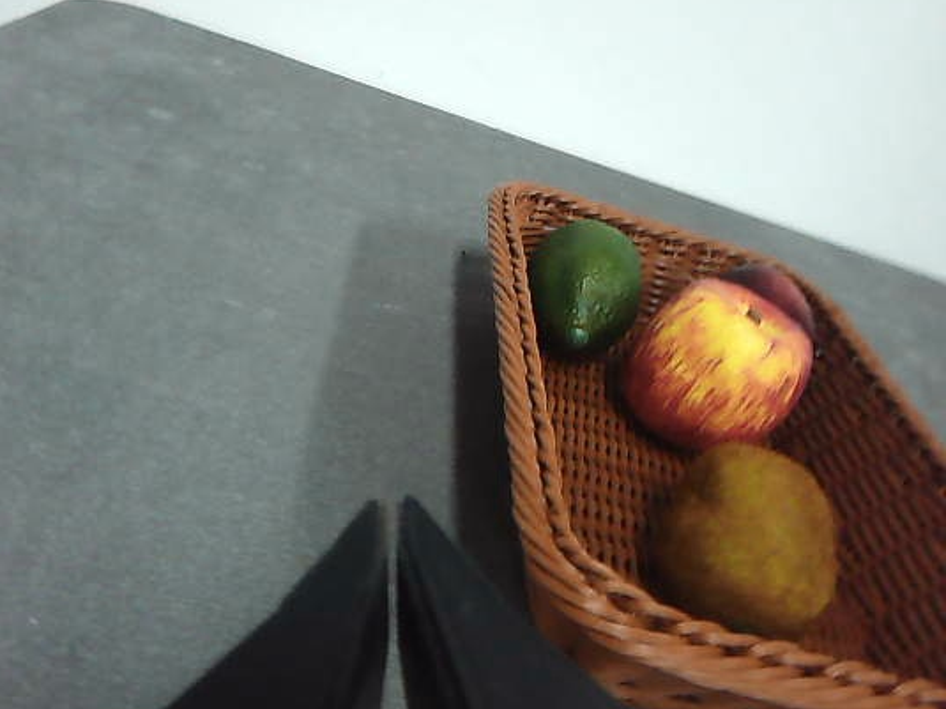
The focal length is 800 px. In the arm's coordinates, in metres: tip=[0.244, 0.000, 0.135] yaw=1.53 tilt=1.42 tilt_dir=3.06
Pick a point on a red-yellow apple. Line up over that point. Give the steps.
Red-yellow apple: pixel (717, 361)
Where the gripper would land: below the picture
Offset right in the picture ≈ 0.149 m
Offset up in the picture ≈ 0.185 m
Picture right, in the arm's axes = (cos(yaw), sin(yaw)) = (cos(1.53), sin(1.53)) = (0.041, 0.999)
Picture up, in the arm's axes = (-sin(yaw), cos(yaw)) = (-0.999, 0.041)
Move = offset right · picture right + offset up · picture up = 0.149 · (0.041, 0.999) + 0.185 · (-0.999, 0.041) = (-0.179, 0.156) m
Target = tip + move = (0.244, 0.000) + (-0.179, 0.156) = (0.065, 0.156) m
Length of the move = √((-0.179)² + 0.156²) = 0.237 m
Lined up already (within 0.02 m)? 0.237 ≥ 0.02, so no
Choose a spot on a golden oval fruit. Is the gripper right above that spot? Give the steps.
Golden oval fruit: pixel (747, 538)
Where the gripper would land: below the picture
Offset right in the picture ≈ 0.136 m
Offset up in the picture ≈ 0.100 m
Picture right, in the arm's axes = (cos(yaw), sin(yaw)) = (cos(1.53), sin(1.53)) = (0.041, 0.999)
Picture up, in the arm's axes = (-sin(yaw), cos(yaw)) = (-0.999, 0.041)
Move = offset right · picture right + offset up · picture up = 0.136 · (0.041, 0.999) + 0.100 · (-0.999, 0.041) = (-0.094, 0.140) m
Target = tip + move = (0.244, 0.000) + (-0.094, 0.140) = (0.150, 0.140) m
Length of the move = √((-0.094)² + 0.140²) = 0.169 m
Lined up (within 0.02 m)? 0.169 ≥ 0.02, so no
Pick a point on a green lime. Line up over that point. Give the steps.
Green lime: pixel (587, 283)
Where the gripper would land: below the picture
Offset right in the picture ≈ 0.106 m
Offset up in the picture ≈ 0.240 m
Picture right, in the arm's axes = (cos(yaw), sin(yaw)) = (cos(1.53), sin(1.53)) = (0.041, 0.999)
Picture up, in the arm's axes = (-sin(yaw), cos(yaw)) = (-0.999, 0.041)
Move = offset right · picture right + offset up · picture up = 0.106 · (0.041, 0.999) + 0.240 · (-0.999, 0.041) = (-0.235, 0.116) m
Target = tip + move = (0.244, 0.000) + (-0.235, 0.116) = (0.009, 0.116) m
Length of the move = √((-0.235)² + 0.116²) = 0.262 m
Lined up already (within 0.02 m)? 0.262 ≥ 0.02, so no
